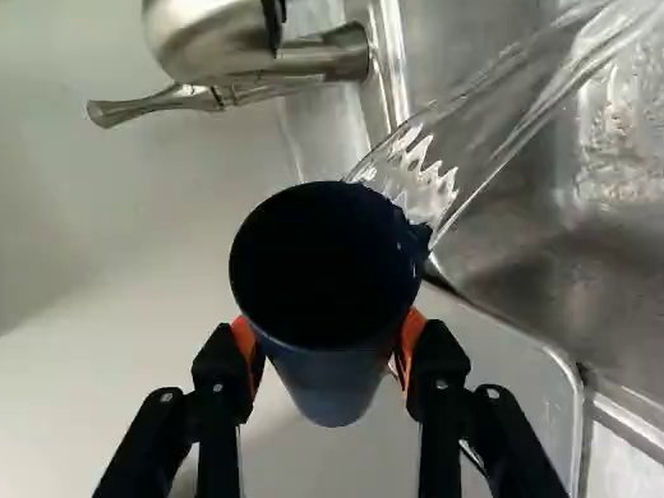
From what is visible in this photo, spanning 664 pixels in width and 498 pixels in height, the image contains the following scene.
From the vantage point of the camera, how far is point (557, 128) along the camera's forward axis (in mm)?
356

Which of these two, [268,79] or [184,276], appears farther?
[184,276]

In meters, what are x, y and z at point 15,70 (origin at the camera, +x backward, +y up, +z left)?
(-0.308, 0.188, 0.332)

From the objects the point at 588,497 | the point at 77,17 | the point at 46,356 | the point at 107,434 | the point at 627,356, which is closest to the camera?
the point at 627,356

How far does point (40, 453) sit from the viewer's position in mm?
408

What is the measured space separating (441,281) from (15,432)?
59.4cm

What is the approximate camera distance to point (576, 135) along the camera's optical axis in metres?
0.349

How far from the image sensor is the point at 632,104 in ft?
0.997

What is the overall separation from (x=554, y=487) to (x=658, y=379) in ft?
0.632

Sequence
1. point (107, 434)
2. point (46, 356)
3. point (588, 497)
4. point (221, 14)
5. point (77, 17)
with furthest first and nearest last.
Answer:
point (107, 434) → point (46, 356) → point (77, 17) → point (588, 497) → point (221, 14)

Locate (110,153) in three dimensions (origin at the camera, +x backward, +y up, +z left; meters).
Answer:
(-0.358, 0.113, 0.263)

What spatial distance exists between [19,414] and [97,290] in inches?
7.99

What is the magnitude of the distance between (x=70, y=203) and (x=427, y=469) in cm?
44.5

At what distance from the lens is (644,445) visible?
20.4 cm

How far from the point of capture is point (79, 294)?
0.382m

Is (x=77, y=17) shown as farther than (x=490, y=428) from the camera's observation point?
Yes

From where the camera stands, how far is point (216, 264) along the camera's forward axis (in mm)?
438

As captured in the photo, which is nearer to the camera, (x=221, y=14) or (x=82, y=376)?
(x=221, y=14)

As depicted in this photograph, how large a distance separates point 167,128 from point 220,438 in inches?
15.03

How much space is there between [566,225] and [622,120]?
0.391 feet

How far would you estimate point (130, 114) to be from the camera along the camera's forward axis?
10.53 inches

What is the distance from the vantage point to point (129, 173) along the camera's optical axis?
370 mm

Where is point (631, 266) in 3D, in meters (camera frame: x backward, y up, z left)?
(-0.304, -0.017, -0.299)
